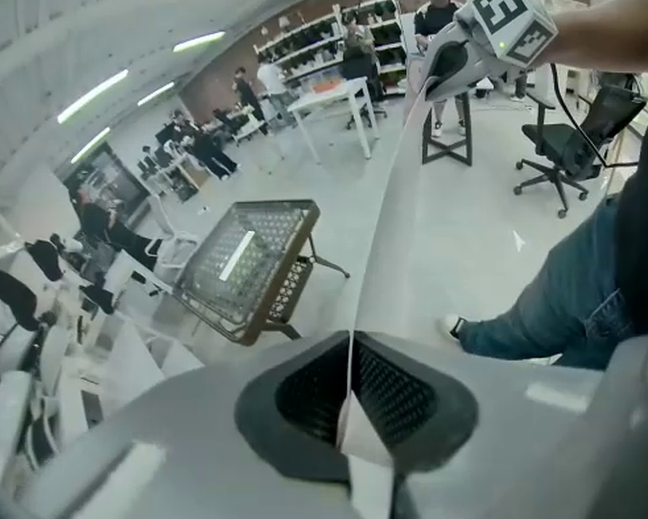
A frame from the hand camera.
At which pixel can you see any table, and how far away, in feet? -> (244, 263), 2.8 ft
